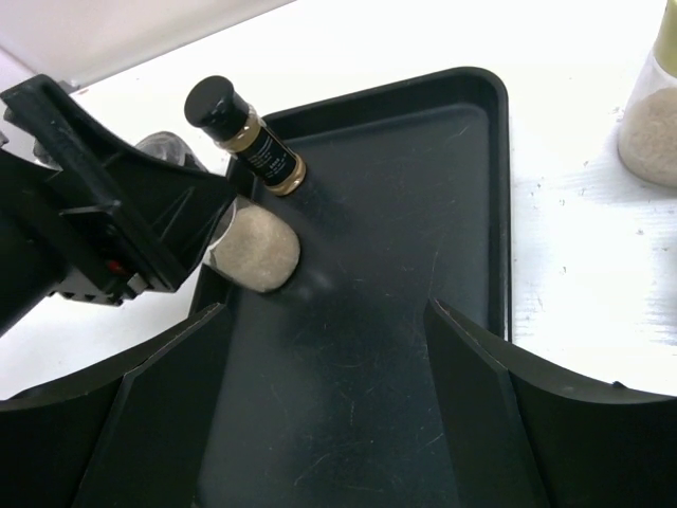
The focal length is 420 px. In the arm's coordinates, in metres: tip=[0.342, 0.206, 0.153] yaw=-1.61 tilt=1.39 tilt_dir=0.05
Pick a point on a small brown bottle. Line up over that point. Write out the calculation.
Small brown bottle: at (215, 108)
Going straight down, the gripper lands at: (432, 379)
Offset right in the image ≈ -0.096 m
Offset up in the image ≈ 0.170 m
Image right, in the arm's axes = (cos(yaw), sin(yaw)) = (cos(-1.61), sin(-1.61)) = (-0.039, -0.999)
Image up, in the arm's axes = (-sin(yaw), cos(yaw)) = (0.999, -0.039)
Move = offset right * image right + offset up * image up = -0.096 * (-0.039, -0.999) + 0.170 * (0.999, -0.039) = (0.174, 0.089) m
New position = tip + move = (0.342, 0.206) + (0.174, 0.089) = (0.516, 0.295) m
Distance to move = sqrt(0.174^2 + 0.089^2) = 0.195 m
Lined up before moving (within 0.02 m)? 0.195 >= 0.02, so no
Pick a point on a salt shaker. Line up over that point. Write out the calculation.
Salt shaker: at (647, 134)
Going straight down, the gripper lands at: (432, 379)
Offset right in the image ≈ 0.140 m
Offset up in the image ≈ 0.103 m
Image right, in the arm's axes = (cos(yaw), sin(yaw)) = (cos(-1.61), sin(-1.61)) = (-0.039, -0.999)
Image up, in the arm's axes = (-sin(yaw), cos(yaw)) = (0.999, -0.039)
Move = offset right * image right + offset up * image up = 0.140 * (-0.039, -0.999) + 0.103 * (0.999, -0.039) = (0.097, -0.144) m
New position = tip + move = (0.342, 0.206) + (0.097, -0.144) = (0.439, 0.062) m
Distance to move = sqrt(0.097^2 + (-0.144)^2) = 0.174 m
Lined up before moving (within 0.02 m)? 0.174 >= 0.02, so no
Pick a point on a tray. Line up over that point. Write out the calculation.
Tray: at (328, 413)
Going straight down, the gripper lands at: (432, 379)
Offset right in the image ≈ -0.072 m
Offset up in the image ≈ -0.014 m
Image right, in the arm's axes = (cos(yaw), sin(yaw)) = (cos(-1.61), sin(-1.61)) = (-0.039, -0.999)
Image up, in the arm's axes = (-sin(yaw), cos(yaw)) = (0.999, -0.039)
Move = offset right * image right + offset up * image up = -0.072 * (-0.039, -0.999) + (-0.014) * (0.999, -0.039) = (-0.011, 0.072) m
New position = tip + move = (0.342, 0.206) + (-0.011, 0.072) = (0.331, 0.278) m
Distance to move = sqrt((-0.011)^2 + 0.072^2) = 0.073 m
Lined up before moving (within 0.02 m)? 0.073 >= 0.02, so no
